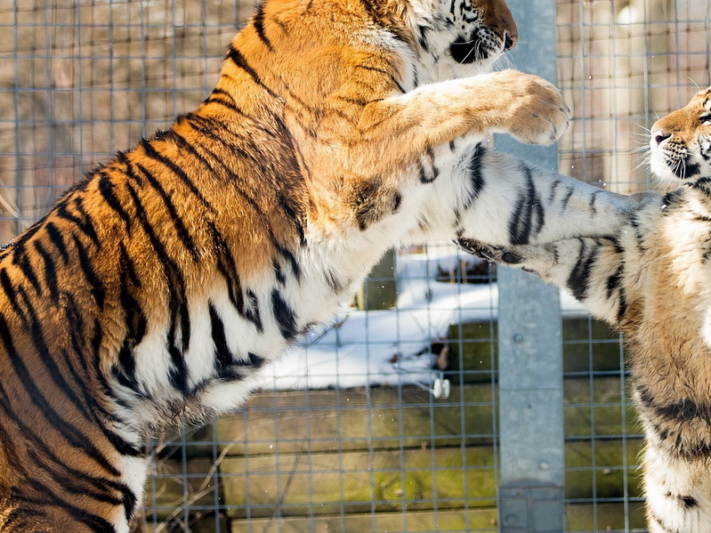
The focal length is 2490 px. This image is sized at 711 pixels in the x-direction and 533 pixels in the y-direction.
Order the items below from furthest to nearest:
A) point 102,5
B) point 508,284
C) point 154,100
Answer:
point 154,100
point 102,5
point 508,284

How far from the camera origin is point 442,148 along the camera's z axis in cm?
604

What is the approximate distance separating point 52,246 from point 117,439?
1.78ft

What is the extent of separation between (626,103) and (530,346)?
8846 mm

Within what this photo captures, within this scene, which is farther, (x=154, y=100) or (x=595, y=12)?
(x=154, y=100)

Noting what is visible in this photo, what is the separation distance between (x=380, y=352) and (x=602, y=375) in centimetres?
97

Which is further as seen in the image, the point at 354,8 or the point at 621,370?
the point at 621,370

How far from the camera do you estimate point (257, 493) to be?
941 cm

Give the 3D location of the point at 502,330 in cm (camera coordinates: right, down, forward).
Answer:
(49, 21, 829)

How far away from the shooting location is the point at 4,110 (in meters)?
26.8

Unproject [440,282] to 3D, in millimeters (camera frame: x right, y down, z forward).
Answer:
(380, 71, 11091)

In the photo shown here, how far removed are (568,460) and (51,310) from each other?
340cm

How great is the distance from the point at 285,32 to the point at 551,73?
5.28ft

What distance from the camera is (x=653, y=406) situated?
6867 millimetres

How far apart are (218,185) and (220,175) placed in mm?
30

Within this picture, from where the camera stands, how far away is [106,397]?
6445 mm

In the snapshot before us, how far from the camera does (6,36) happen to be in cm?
2458

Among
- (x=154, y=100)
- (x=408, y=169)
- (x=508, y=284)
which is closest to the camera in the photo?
(x=408, y=169)

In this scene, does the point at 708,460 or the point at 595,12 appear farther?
the point at 595,12

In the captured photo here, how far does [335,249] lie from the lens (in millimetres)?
6363

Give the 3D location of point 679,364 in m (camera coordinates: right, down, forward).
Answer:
(0.88, 0.27, 6.78)

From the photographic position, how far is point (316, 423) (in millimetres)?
9489

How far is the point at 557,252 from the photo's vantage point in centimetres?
676
